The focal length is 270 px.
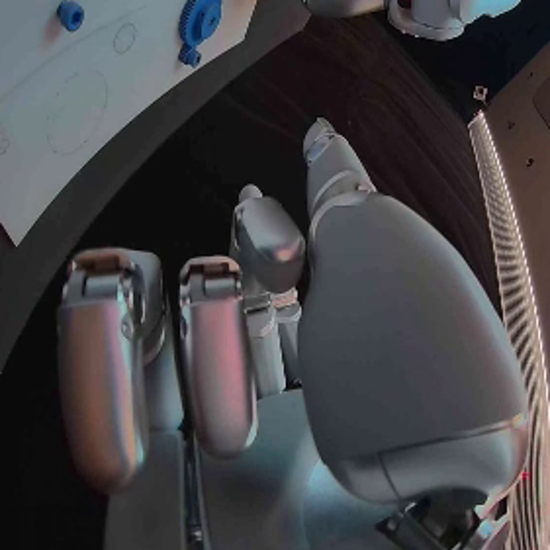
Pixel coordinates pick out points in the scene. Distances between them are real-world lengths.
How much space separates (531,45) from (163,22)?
3142 mm

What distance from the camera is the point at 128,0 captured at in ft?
0.48

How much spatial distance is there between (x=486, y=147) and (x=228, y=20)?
8.437ft

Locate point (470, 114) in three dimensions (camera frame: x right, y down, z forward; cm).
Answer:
(206.7, -136.1, 206.5)

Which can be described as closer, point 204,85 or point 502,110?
point 204,85

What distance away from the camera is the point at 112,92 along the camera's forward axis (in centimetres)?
20.1

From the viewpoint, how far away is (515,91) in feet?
4.98

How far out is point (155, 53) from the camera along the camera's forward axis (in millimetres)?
220

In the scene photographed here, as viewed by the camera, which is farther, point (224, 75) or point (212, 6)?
point (224, 75)

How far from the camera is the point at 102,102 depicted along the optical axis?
0.20m

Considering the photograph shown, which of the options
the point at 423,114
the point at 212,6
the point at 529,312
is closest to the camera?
the point at 212,6

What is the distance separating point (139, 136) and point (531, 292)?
1.81 m

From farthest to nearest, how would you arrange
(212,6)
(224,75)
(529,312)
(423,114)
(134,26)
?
(423,114) → (529,312) → (224,75) → (212,6) → (134,26)

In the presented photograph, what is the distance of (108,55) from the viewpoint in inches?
6.58

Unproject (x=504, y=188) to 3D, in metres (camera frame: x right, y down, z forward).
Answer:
(1.741, -0.494, 1.461)

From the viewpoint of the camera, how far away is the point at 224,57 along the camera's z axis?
37.9 centimetres

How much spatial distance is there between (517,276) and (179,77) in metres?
1.84

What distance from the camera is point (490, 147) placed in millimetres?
1725

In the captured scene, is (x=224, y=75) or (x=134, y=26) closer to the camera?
(x=134, y=26)

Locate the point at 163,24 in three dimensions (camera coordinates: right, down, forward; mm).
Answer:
(-118, -186, 199)

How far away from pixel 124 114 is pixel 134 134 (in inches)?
2.35

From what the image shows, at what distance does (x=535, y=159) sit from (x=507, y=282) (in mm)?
850

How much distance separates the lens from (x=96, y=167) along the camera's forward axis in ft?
0.85
